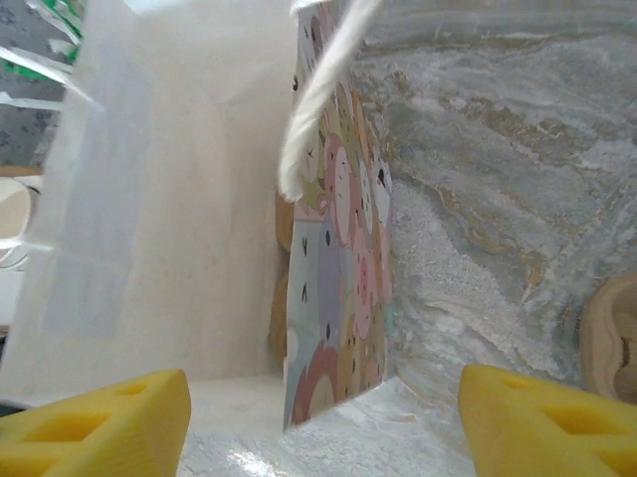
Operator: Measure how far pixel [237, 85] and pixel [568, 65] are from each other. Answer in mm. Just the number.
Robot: 319
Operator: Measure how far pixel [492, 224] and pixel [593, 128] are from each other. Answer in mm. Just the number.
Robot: 126
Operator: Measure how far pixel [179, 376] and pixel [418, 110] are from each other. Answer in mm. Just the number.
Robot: 389
